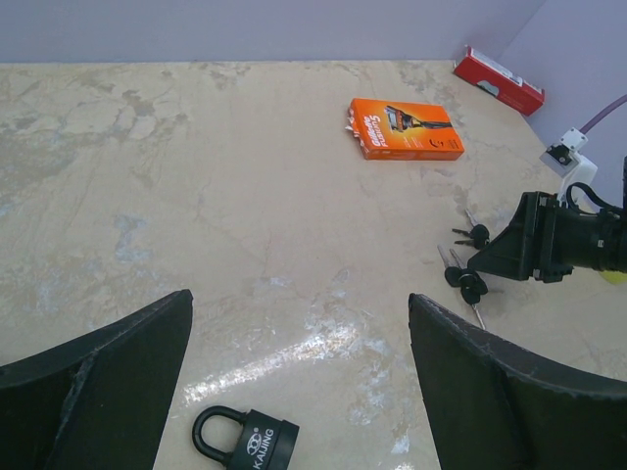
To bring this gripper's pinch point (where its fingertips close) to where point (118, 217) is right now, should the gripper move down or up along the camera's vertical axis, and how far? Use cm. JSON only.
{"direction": "up", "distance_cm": 4.6}

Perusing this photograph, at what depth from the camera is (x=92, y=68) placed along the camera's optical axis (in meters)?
0.487

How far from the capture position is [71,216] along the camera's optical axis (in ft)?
1.278

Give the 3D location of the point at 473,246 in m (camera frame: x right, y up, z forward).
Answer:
(0.222, -0.012, 0.551)

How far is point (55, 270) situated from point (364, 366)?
1.067 feet

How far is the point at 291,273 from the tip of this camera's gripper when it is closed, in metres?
0.292

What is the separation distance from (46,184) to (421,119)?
52.0cm

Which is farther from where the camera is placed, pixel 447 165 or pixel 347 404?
pixel 447 165

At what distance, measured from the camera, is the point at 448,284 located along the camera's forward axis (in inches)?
19.84

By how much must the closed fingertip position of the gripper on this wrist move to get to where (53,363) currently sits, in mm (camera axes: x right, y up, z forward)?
(-47, -2, -70)

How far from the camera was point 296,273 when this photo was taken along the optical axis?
1.447 feet

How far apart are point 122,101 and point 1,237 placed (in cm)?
21.5

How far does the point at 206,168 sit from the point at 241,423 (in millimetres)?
291

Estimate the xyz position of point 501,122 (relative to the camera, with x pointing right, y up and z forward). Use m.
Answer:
(0.350, 0.222, 0.732)

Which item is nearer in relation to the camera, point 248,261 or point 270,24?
point 248,261

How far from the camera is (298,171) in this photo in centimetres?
51.4

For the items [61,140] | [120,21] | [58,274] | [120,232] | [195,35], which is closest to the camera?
[58,274]

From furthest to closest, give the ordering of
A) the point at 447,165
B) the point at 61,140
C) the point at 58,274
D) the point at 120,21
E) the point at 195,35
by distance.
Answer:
the point at 447,165 → the point at 195,35 → the point at 120,21 → the point at 61,140 → the point at 58,274

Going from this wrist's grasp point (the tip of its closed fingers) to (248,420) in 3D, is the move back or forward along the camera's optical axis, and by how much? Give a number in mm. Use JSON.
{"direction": "forward", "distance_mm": 183}

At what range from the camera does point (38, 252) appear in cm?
36.4

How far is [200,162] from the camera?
47.2 cm

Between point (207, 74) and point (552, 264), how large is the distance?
508 millimetres

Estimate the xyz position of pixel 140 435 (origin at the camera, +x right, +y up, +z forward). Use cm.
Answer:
(-4.9, -5.4, 10.4)

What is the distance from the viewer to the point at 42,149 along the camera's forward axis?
1.358 feet

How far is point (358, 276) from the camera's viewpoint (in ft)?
1.528

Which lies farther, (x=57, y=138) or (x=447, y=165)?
(x=447, y=165)
